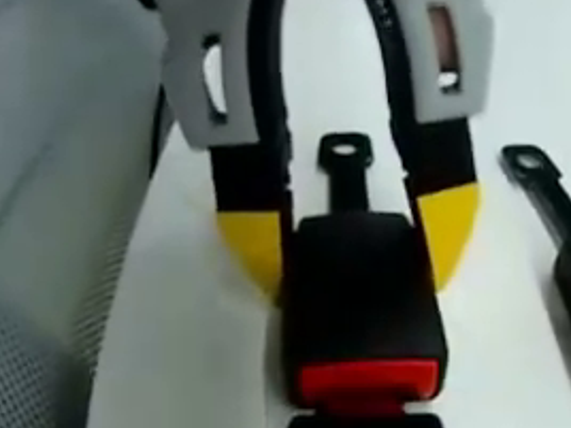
Query: Depth estimate for the spot at (x=222, y=26), please.
Result: 119 mm.
Query: Depth estimate for the spot at (x=523, y=177), please.
Result: 209 mm.
Query: Depth estimate for the spot at (x=180, y=331), please.
Result: 170 mm.
